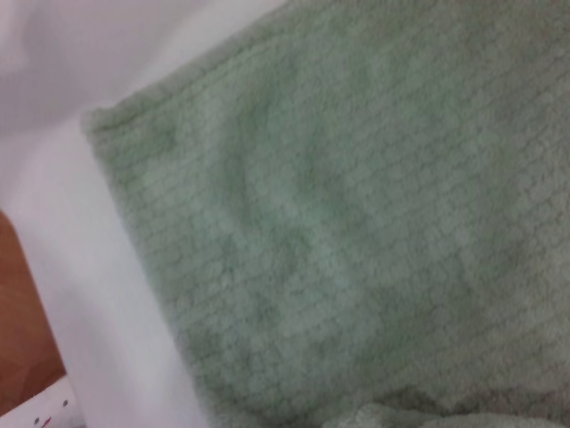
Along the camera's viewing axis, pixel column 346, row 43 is 27.6 centimetres out.
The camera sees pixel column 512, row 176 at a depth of 24.5 centimetres.
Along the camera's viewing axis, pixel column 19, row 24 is 34.8 centimetres out.
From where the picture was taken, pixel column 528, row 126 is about 24.8 centimetres away.
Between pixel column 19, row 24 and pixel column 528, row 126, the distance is 31.0 centimetres.
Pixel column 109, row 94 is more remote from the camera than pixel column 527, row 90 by 6.7 centimetres.
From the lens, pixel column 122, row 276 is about 28.6 centimetres away.
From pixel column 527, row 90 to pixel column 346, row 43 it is 8.9 centimetres.
